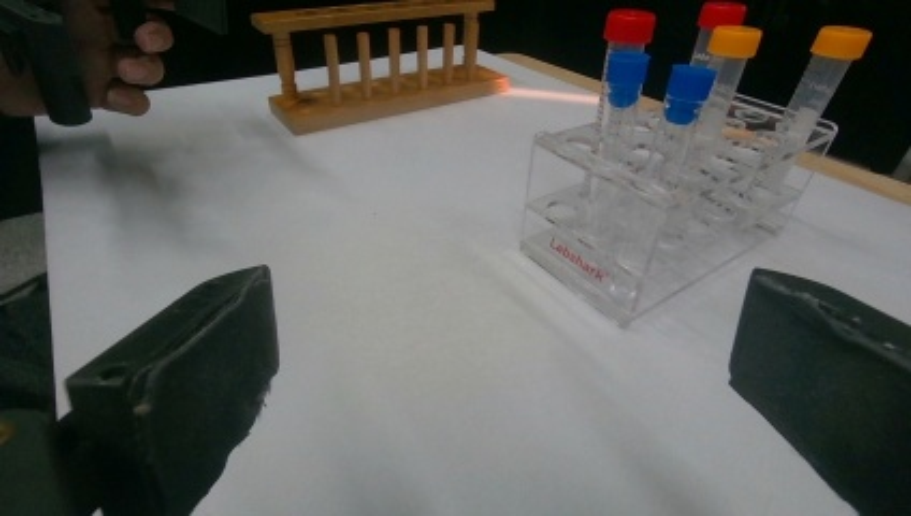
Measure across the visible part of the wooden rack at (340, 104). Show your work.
Physical size ≈ 20.4 cm
Edge pixels: (279, 73), (478, 36)
Size in the image = √((478 − 279)² + (73 − 36)²) = 202 px
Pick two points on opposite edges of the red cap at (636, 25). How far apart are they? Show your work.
Physical size ≈ 2.0 cm
Edge pixels: (607, 24), (652, 27)
Size in the image = √((652 − 607)² + (27 − 24)²) = 45 px
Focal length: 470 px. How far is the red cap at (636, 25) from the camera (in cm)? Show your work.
Distance from the camera = focal length × physical size ÷ size in the image = 470 × 2.0 ÷ 45 = 20.9 cm
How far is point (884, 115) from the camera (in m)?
1.682
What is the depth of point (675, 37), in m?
1.380
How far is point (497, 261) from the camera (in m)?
0.270
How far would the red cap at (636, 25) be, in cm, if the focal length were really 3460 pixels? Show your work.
Distance from the camera = focal length × physical size ÷ size in the image = 3460 × 2.0 ÷ 45 = 153.8 cm
